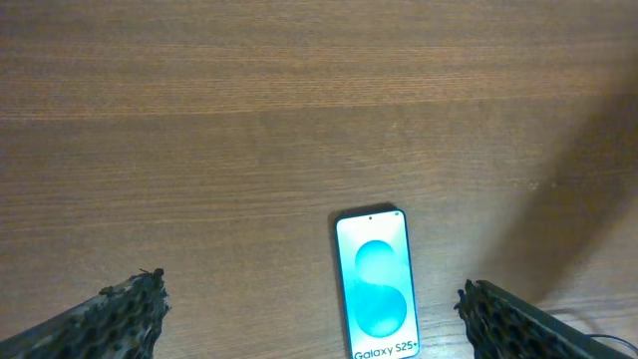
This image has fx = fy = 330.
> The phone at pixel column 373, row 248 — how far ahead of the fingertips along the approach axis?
19 centimetres
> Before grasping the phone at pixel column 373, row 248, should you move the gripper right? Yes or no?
yes
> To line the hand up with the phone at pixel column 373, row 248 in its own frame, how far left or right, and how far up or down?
right: 6 centimetres and down: 14 centimetres
